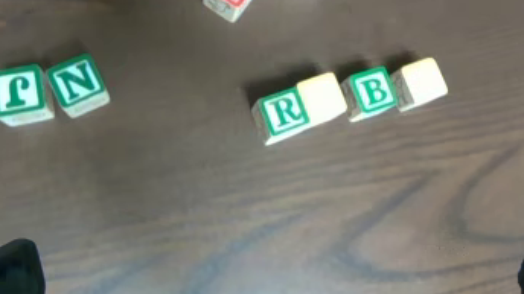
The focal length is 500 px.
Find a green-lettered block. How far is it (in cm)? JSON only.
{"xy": [76, 83], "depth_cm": 31.6}
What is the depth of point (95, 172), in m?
0.33
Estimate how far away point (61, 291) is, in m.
0.31
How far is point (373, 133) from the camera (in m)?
0.38
